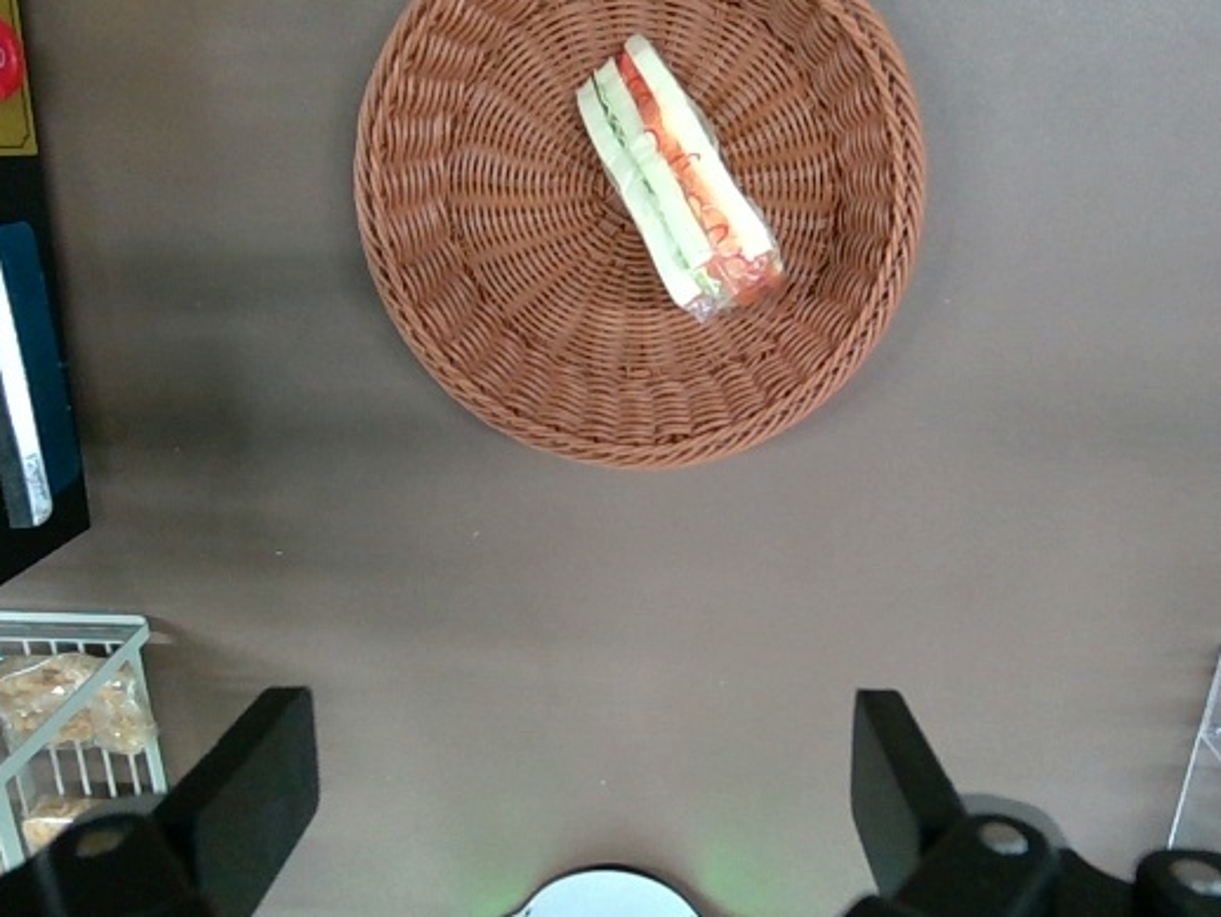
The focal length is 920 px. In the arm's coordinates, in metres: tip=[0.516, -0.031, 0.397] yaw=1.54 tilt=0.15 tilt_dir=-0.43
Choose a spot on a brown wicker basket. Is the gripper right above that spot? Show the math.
Brown wicker basket: pixel (515, 274)
Going straight down, the gripper lands at: (671, 302)
Gap right in the image ≈ -0.091 m
Gap up in the image ≈ 0.017 m
Image right, in the arm's axes = (cos(yaw), sin(yaw)) = (cos(1.54), sin(1.54)) = (0.031, 1.000)
Image up, in the arm's axes = (-sin(yaw), cos(yaw)) = (-1.000, 0.031)
Move = gap right × image right + gap up × image up = -0.091 × (0.031, 1.000) + 0.017 × (-1.000, 0.031) = (-0.020, -0.090) m
Target = tip + move = (0.516, -0.031) + (-0.020, -0.090) = (0.496, -0.121) m
Length of the move = √((-0.020)² + (-0.090)²) = 0.092 m
Lined up (within 0.02 m)? 0.092 ≥ 0.02, so no
